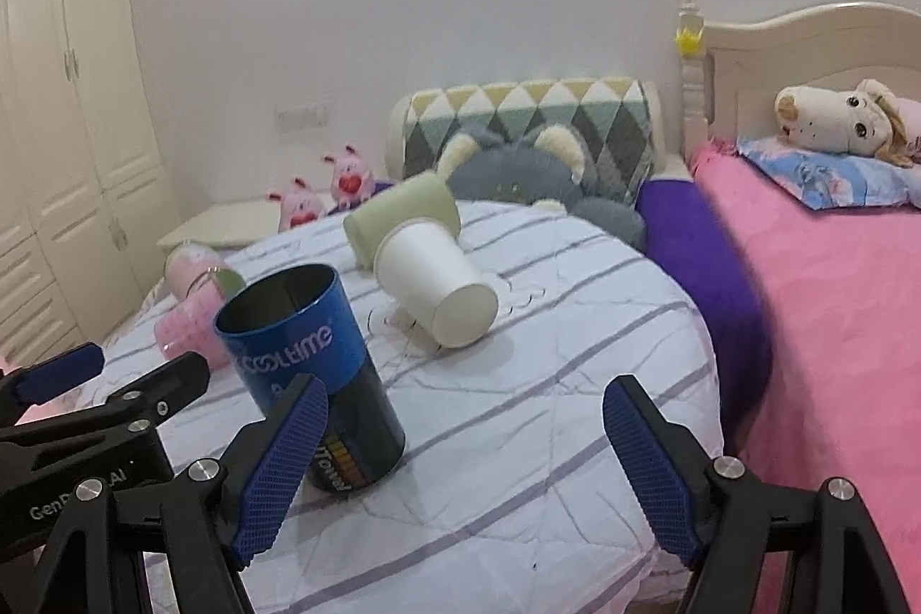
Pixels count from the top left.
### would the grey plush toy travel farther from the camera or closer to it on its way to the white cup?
closer

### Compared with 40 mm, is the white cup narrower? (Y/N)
N

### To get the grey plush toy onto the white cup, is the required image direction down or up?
down

